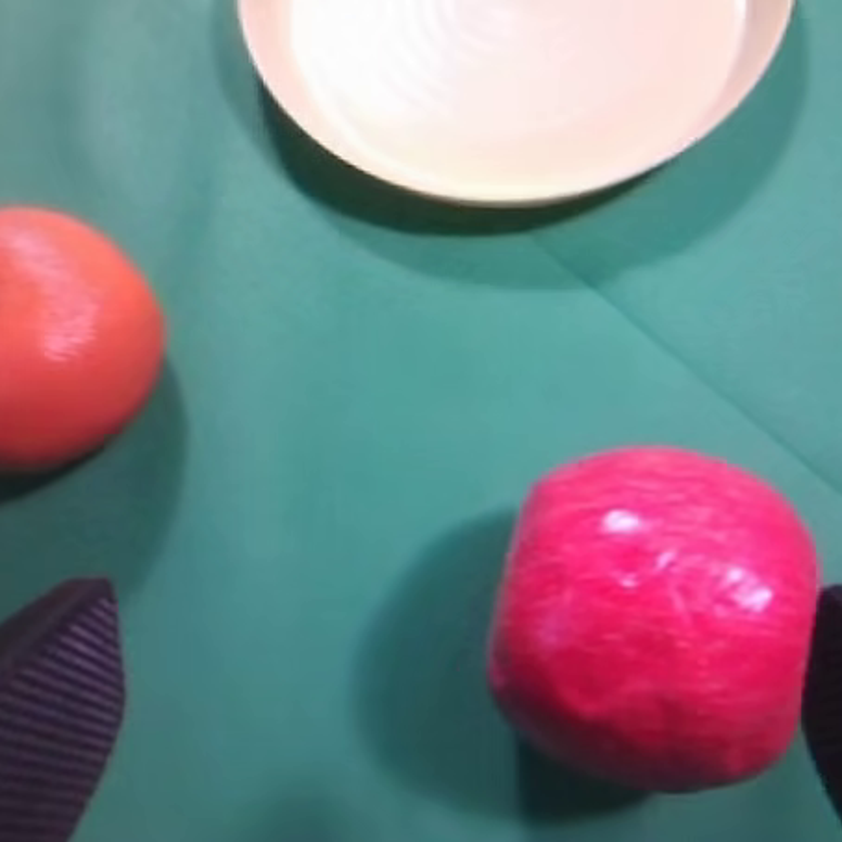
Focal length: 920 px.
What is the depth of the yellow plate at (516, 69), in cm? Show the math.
Physical size: about 15.5 cm
Opposite edges: (264, 83), (755, 83)
Apparent size = 755 - 264 = 491 px
Distance from the camera = focal length * physical size / apparent size = 920 * 15.5 / 491 = 29.0 cm
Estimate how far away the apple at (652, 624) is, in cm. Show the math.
Physical size: about 7.3 cm
Opposite edges: (628, 782), (679, 450)
Apparent size = sqrt((679 - 628)^2 + (782 - 450)^2) = 336 px
Distance from the camera = focal length * physical size / apparent size = 920 * 7.3 / 336 = 20.0 cm
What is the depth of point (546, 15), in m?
0.317
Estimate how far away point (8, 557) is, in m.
0.274
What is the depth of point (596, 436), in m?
0.276
